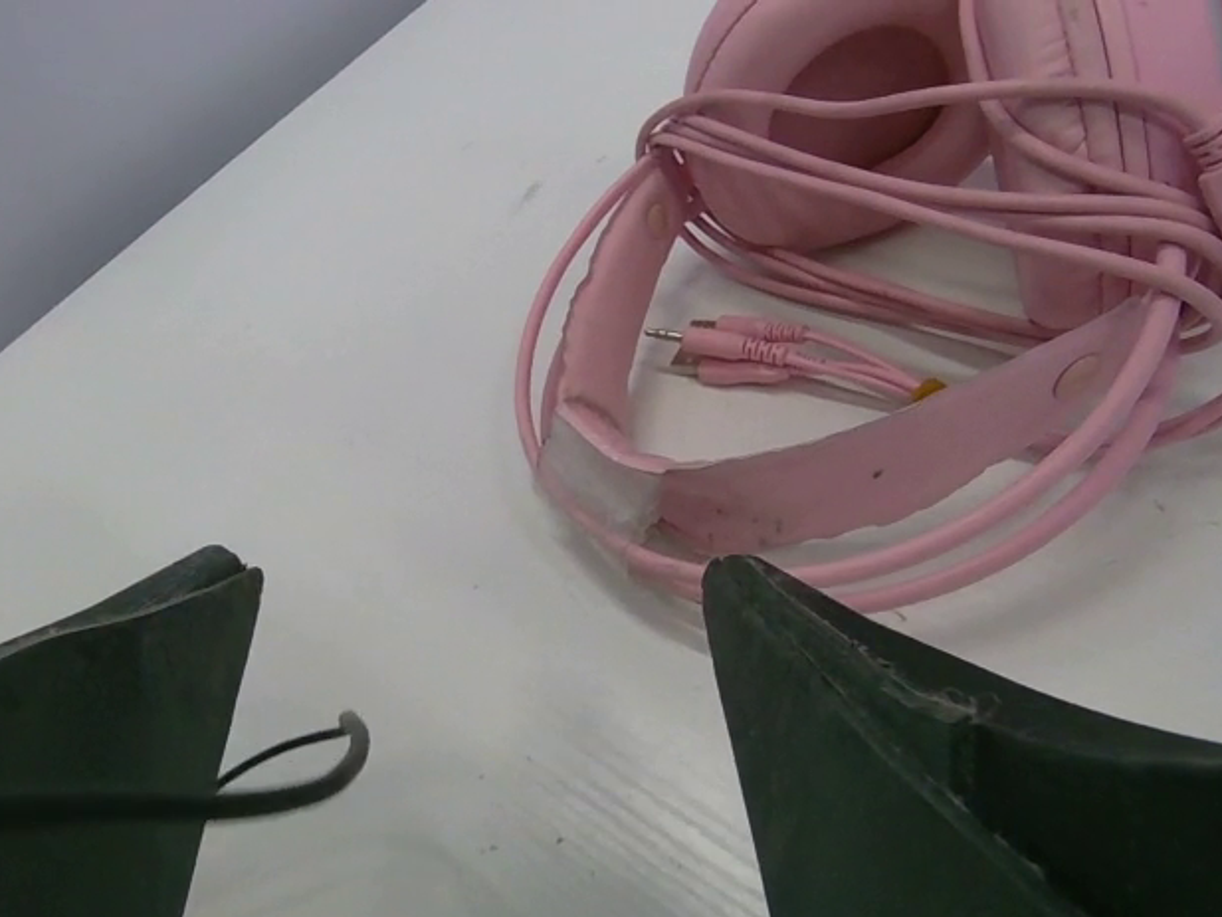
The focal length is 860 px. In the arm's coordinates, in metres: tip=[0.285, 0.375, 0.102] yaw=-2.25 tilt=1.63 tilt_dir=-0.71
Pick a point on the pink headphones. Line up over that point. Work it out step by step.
Pink headphones: at (1104, 98)
Spot straight below the gripper: (611, 786)
Gap right in the image ≈ 0.141 m
Gap up in the image ≈ 0.092 m
Image right, in the arm's axes = (cos(yaw), sin(yaw)) = (cos(-2.25), sin(-2.25)) = (-0.628, -0.778)
Image up, in the arm's axes = (-sin(yaw), cos(yaw)) = (0.778, -0.628)
Move = gap right × image right + gap up × image up = 0.141 × (-0.628, -0.778) + 0.092 × (0.778, -0.628) = (-0.017, -0.167) m
Goal = tip + move = (0.285, 0.375) + (-0.017, -0.167) = (0.268, 0.208) m
Length of the move = √((-0.017)² + (-0.167)²) = 0.168 m
Lined up before moving (within 0.02 m)? 0.168 ≥ 0.02, so no
